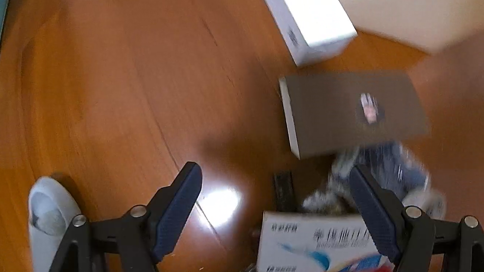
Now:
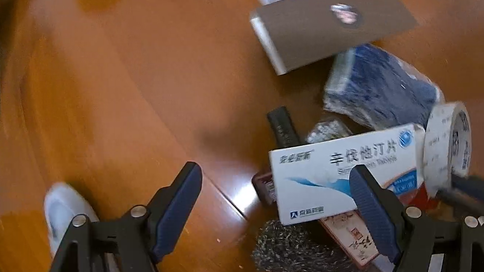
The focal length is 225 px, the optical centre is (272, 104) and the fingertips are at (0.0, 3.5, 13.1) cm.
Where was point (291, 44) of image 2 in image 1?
[311, 130]
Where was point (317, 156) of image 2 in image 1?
[303, 230]
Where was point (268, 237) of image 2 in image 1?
out of view
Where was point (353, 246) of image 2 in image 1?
out of view
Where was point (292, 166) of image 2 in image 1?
[279, 235]
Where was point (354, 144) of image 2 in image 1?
[337, 226]
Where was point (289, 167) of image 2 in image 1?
[276, 235]
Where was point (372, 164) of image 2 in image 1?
[346, 246]
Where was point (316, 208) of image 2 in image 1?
[290, 268]
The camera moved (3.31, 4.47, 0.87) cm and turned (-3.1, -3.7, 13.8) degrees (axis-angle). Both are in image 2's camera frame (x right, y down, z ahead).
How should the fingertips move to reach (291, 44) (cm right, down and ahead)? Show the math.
Match in image 1: (311, 130)
Lens distortion: small
With the camera's turn undone = (311, 130) rotated by (3.1, 3.7, -13.8) degrees = (330, 106)
Parallax in y = 106 − 44 = 62 px
Pixels from centre = 106 − 104 = 2 px
Depth = (focal length × move down − pixels from centre × move ahead) / parallax = (225 × 4.47 − 2 × 0.87) / 62 = (1005.75 − 1.74) / 62 = 1004.01 / 62 = 16.2 cm
Right of the camera ≈ 1.4 cm
Down from the camera ≈ -4.5 cm
Offset = (right, down, depth) − fingertips = (1.4, -4.5, 16.2) − (0.0, 3.5, 13.1) = (1.4, -8.0, 3.1) cm
Between the fingers? no
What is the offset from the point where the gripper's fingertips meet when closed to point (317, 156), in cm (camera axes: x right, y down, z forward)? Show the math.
Match in image 1: (303, 230)
Lens distortion: too large to triangulate
Depth by eye ≈ 13.6 cm
Right of the camera = (x − centre x) × depth / focal length = (317 − 272) × 13.6 / 225 = 2.7 cm
Down from the camera = (y − centre y) × depth / focal length = (156 − 104) × 13.6 / 225 = 3.1 cm
Offset = (right, down, depth) − fingertips = (2.7, 3.1, 13.6) − (0.0, 3.5, 13.1) = (2.7, -0.4, 0.5) cm
Between the fingers? maybe
